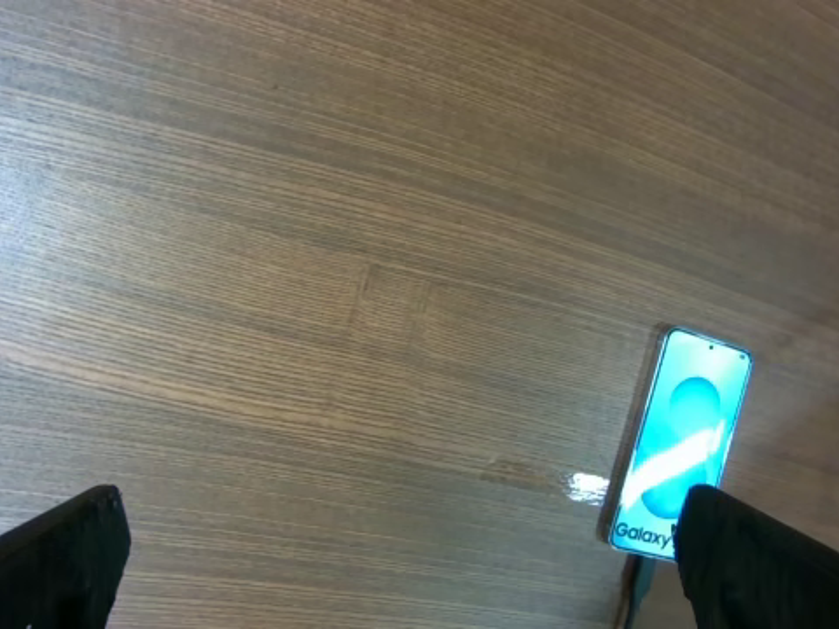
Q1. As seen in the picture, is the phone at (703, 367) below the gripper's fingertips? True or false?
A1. false

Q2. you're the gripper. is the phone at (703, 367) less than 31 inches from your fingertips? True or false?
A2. true

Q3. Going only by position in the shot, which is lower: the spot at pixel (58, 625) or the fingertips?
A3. the spot at pixel (58, 625)

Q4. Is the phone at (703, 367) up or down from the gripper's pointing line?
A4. down

